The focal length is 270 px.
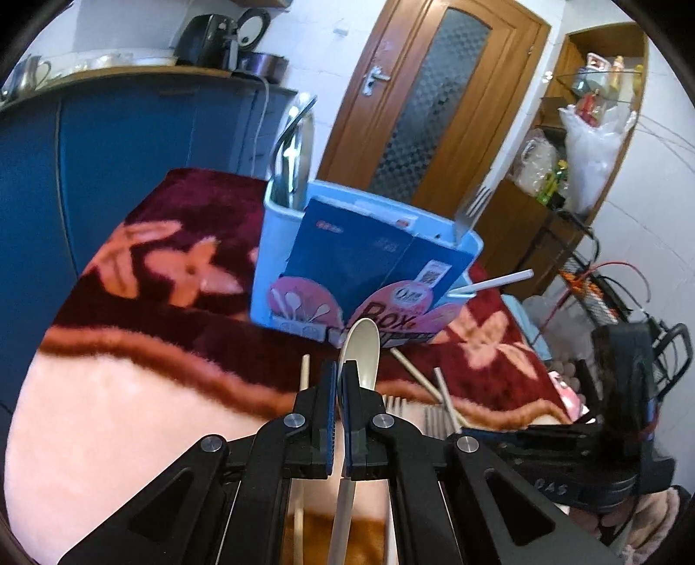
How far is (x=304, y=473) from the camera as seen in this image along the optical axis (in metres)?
0.066

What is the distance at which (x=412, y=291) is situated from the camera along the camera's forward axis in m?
0.187

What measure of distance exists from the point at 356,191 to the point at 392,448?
0.187 m

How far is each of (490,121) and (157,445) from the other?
1643mm

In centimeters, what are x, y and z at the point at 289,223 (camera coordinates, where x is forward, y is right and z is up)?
(14.9, -3.0, 4.3)

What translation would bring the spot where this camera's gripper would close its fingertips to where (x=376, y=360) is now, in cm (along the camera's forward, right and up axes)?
(2.5, 2.1, -0.3)

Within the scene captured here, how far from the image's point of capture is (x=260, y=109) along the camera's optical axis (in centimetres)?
94.4

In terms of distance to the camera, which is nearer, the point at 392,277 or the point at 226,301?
the point at 392,277

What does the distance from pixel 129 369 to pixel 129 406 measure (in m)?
0.028

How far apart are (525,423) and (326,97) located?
1.527 meters

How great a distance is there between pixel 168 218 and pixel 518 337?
1.712 feet

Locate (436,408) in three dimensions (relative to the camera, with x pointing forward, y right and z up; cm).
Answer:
(19.8, 7.8, -9.2)

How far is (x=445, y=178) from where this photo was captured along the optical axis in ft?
4.250

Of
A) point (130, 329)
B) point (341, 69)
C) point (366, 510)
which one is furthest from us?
point (341, 69)

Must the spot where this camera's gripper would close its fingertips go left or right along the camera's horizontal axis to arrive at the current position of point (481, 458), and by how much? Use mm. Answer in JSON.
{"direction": "right", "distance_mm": 39}

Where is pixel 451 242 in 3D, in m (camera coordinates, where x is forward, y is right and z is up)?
(0.246, 0.108, 0.054)

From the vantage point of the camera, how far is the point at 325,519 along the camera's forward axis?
116 millimetres

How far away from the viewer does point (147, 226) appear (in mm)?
241

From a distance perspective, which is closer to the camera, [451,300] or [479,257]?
[451,300]

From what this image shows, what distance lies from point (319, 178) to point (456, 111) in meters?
0.852

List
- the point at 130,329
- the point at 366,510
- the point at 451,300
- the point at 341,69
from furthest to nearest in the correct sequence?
the point at 341,69
the point at 451,300
the point at 130,329
the point at 366,510

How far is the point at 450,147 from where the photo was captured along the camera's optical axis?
1.181 metres

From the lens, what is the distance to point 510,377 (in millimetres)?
262

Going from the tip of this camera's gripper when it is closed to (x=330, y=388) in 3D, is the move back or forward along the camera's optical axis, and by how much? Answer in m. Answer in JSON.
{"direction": "back", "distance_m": 0.034}

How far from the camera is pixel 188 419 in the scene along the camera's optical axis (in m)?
0.133

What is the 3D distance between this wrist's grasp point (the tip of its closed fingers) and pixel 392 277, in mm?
75

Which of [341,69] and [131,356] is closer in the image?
[131,356]
